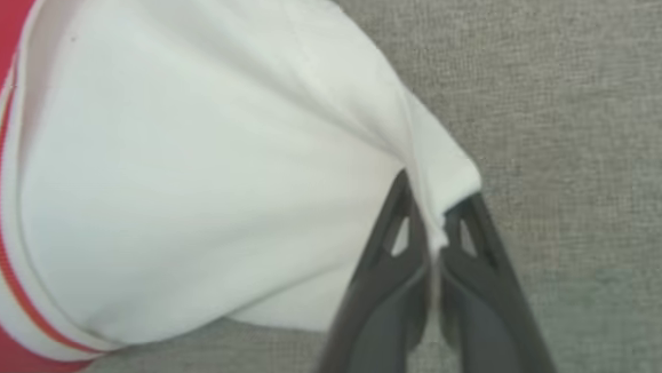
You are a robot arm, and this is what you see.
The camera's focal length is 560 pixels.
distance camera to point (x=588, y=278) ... 14.2 centimeters
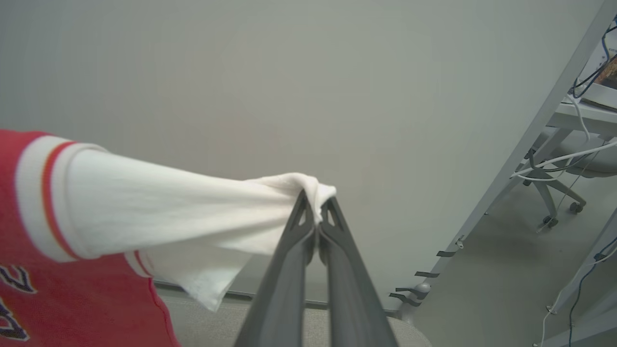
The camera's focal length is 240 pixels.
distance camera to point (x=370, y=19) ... 28.2 centimeters
